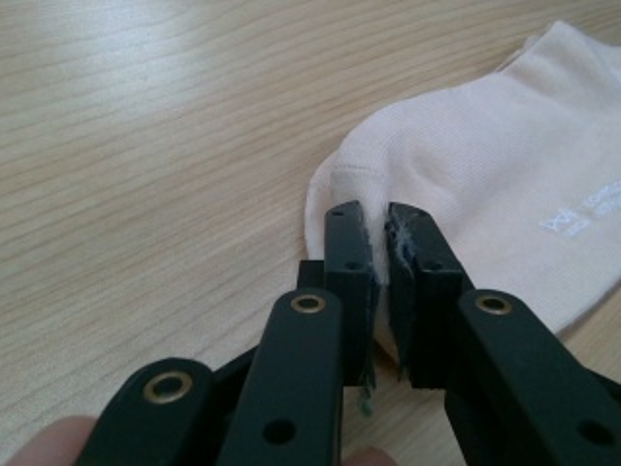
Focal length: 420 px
I'm wondering how far pixel (571,35) is from the sock @ (521,166). Measure in mm.
Answer:
~75 millimetres
Depth order question: does pixel (567,272) come after pixel (241,59) going away from the camera?
Answer:
no
Pixel (30,307) is how far from the camera in mm?
Answer:
~102 millimetres
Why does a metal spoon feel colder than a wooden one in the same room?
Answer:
Metal conducts heat away from your hand faster than wood does.
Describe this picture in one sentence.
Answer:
A black two-fingered gripper is at the edge of a pale pinkish-beige sock lying on a light wood-grain surface, with a bit of someone's fingers showing at the bottom.
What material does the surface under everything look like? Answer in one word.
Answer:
Wood
